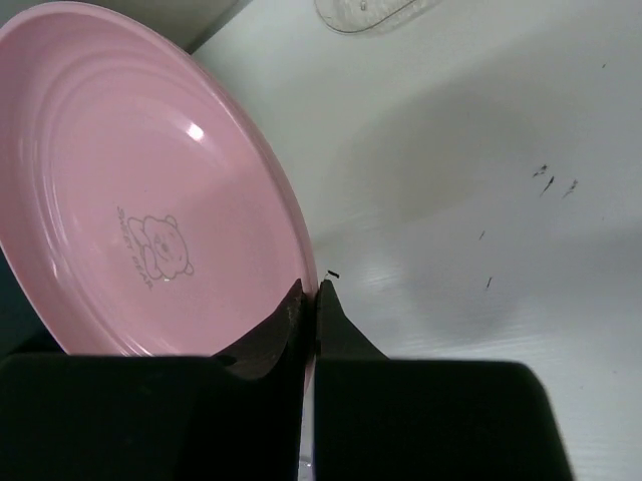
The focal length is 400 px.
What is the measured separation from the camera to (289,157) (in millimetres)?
403

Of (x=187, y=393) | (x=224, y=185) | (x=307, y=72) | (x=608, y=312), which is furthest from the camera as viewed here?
(x=307, y=72)

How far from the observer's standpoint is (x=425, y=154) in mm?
318

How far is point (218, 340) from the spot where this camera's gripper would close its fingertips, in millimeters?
70

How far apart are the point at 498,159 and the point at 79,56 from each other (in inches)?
10.19

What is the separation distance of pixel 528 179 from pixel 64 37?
273 mm

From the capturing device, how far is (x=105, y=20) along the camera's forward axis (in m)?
0.130

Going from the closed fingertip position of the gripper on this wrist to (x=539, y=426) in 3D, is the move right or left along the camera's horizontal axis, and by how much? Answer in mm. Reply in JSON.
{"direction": "right", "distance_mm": 22}

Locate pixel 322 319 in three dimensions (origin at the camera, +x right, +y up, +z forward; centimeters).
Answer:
(-0.2, -2.1, 10.2)

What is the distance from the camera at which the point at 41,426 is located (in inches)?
1.20

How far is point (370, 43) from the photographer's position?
1.138ft

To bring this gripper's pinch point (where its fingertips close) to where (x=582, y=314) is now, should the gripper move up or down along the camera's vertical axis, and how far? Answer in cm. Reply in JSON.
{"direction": "down", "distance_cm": 3.1}

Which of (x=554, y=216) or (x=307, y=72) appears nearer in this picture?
(x=554, y=216)

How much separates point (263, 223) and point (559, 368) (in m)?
0.234

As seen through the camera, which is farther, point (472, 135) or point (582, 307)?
point (472, 135)

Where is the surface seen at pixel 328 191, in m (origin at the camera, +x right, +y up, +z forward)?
(-0.002, 0.044, 0.374)

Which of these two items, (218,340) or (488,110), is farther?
(488,110)

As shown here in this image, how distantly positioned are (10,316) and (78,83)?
696 mm

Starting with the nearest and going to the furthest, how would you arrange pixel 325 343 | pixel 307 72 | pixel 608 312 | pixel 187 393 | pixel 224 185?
pixel 187 393 < pixel 325 343 < pixel 224 185 < pixel 608 312 < pixel 307 72

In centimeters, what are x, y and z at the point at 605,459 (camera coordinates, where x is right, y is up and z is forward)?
(17.7, -14.2, 25.0)

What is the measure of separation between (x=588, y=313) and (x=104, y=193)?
0.966ft

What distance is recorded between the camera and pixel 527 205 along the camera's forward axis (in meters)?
0.276

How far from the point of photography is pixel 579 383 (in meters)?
0.258

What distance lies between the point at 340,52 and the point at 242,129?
0.283 m

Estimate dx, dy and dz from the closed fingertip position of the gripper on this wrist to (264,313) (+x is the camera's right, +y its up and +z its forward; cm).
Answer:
(-2.2, -1.3, 1.8)

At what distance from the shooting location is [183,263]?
182 mm

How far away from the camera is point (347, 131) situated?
0.362 meters
